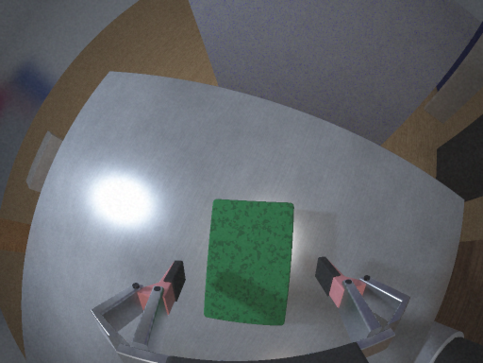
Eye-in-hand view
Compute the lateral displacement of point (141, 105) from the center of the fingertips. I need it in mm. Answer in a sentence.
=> Taken left-right from the claw, point (141, 105) is located 160 millimeters to the left.
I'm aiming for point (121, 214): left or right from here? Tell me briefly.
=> To grasp point (121, 214), the jaws have to slide left.
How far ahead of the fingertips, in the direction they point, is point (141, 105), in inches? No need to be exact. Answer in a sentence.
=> The approach depth from the fingertips to point (141, 105) is about 6 inches.
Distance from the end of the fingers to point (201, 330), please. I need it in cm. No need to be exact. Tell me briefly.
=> Point (201, 330) is located 11 centimeters from the end effector's fingertips.
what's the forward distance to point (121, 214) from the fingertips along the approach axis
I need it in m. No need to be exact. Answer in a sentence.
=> Measured along the approach axis, the fingertips are short of point (121, 214) by 0.08 meters.
